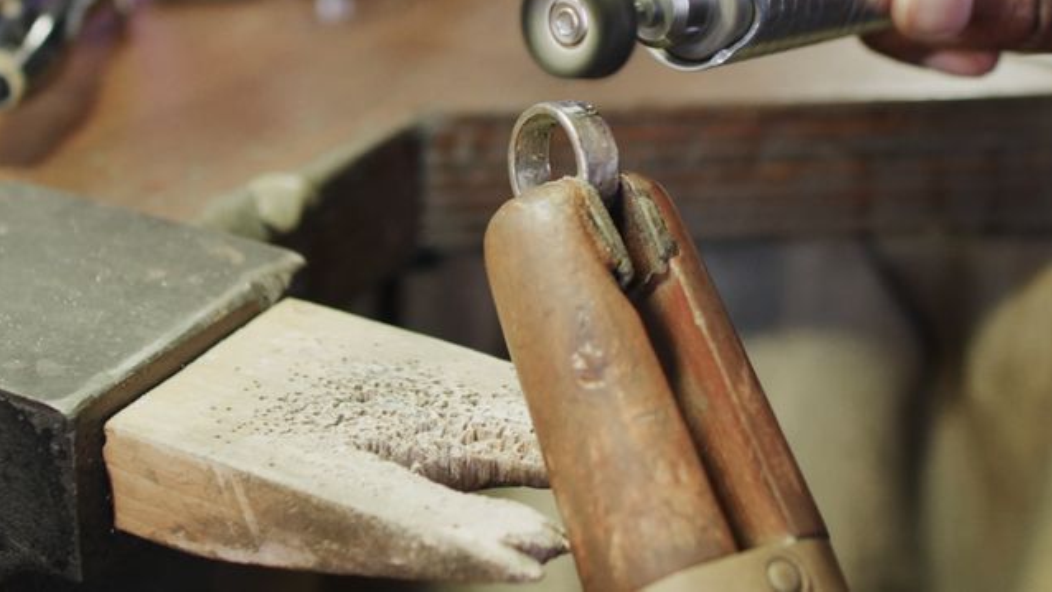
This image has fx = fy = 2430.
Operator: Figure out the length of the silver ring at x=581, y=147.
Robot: 0.022 m
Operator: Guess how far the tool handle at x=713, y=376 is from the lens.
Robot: 0.464 m
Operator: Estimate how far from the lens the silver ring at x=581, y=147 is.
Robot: 0.476 m
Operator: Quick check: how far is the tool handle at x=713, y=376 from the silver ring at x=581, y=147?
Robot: 0.052 m
